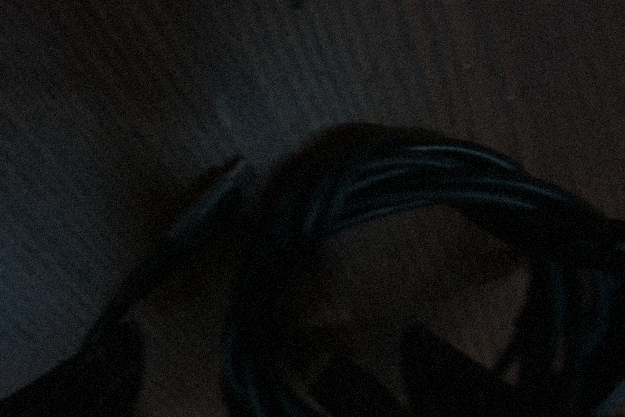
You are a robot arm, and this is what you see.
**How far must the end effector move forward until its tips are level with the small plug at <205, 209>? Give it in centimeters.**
1.9 centimetres

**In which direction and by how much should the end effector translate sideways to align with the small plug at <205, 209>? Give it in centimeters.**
left: 1.8 centimetres

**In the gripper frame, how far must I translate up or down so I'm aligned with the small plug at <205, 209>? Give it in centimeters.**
up: 2.8 centimetres

